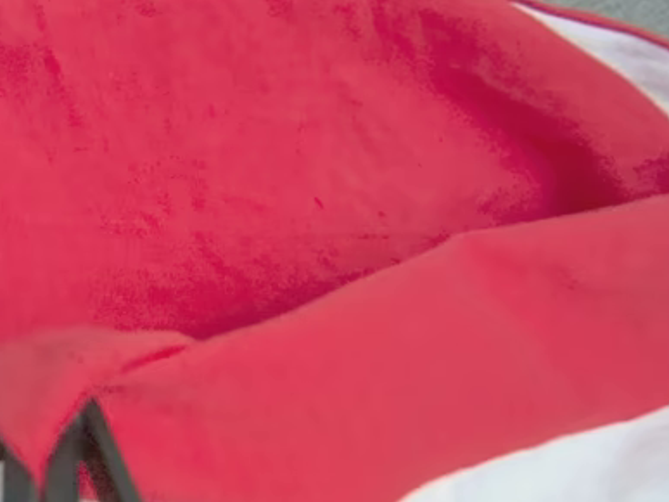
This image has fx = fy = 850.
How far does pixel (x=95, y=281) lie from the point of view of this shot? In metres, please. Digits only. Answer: 0.211
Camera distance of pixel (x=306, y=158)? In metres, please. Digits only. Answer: 0.246
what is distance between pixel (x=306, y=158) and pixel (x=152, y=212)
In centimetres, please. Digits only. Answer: 4.7
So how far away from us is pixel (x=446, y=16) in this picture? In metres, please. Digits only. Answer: 0.269
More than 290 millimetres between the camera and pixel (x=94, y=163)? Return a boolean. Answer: false
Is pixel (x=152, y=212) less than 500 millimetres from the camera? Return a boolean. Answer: true
